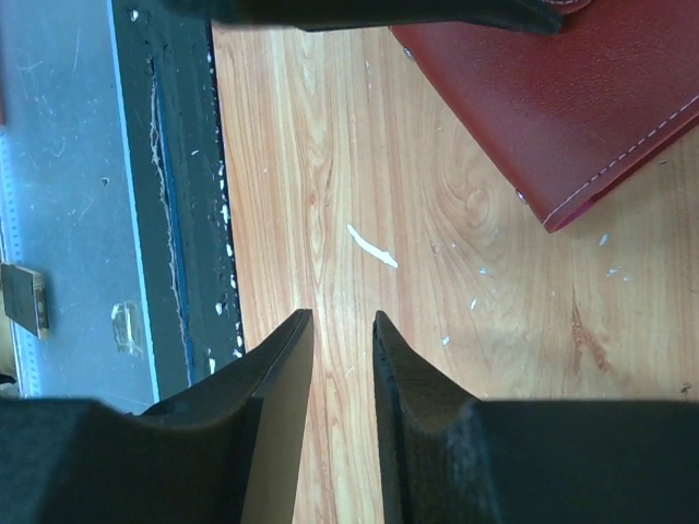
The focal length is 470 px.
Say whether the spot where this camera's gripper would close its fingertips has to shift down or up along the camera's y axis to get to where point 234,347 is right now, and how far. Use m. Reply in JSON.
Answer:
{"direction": "down", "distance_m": 0.037}

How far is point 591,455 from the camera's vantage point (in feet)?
0.101

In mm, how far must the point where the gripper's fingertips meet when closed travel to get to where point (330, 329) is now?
97

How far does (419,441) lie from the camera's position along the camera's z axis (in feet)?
0.144

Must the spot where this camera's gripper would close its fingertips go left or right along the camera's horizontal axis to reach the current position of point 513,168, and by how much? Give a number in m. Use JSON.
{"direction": "right", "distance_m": 0.056}

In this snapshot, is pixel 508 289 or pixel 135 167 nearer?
pixel 508 289

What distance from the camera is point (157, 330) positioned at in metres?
0.368

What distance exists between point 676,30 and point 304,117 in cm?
16.4

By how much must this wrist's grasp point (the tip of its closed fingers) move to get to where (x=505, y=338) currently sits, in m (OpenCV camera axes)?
(0.063, 0.011, 0.031)

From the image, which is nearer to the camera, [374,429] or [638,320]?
[638,320]

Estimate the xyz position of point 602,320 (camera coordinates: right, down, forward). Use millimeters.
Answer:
(85, 20, 156)

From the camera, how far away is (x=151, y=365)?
381mm

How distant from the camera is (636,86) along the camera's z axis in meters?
0.125

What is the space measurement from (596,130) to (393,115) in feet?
0.304

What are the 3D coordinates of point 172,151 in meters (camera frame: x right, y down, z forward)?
(-0.125, -0.078, 0.332)

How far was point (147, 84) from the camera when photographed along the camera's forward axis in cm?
33.7

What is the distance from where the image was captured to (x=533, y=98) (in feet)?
0.467

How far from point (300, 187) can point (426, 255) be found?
0.276 ft

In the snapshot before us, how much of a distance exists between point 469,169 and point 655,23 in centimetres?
7.6

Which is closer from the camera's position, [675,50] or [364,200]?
[675,50]

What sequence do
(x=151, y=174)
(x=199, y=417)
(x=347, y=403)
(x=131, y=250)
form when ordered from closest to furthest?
(x=199, y=417), (x=347, y=403), (x=151, y=174), (x=131, y=250)

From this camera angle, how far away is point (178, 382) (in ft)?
1.166

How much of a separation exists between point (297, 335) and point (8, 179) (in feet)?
2.191

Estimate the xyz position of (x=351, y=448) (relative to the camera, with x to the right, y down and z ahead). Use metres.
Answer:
(0.001, 0.096, 0.243)

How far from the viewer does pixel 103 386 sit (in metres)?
0.458

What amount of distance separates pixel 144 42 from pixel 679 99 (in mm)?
338

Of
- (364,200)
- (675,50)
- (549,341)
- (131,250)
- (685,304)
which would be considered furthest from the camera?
(131,250)
